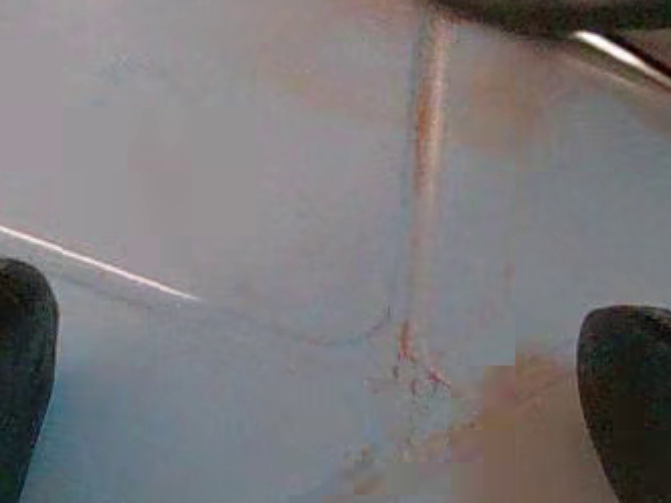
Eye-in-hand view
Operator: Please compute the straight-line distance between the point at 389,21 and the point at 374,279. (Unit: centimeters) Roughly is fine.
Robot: 7 cm.
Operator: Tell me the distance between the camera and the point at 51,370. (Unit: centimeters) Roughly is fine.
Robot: 10 cm.
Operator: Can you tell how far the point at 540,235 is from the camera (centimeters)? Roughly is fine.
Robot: 14 cm.
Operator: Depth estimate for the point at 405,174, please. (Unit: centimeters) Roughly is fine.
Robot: 14 cm.
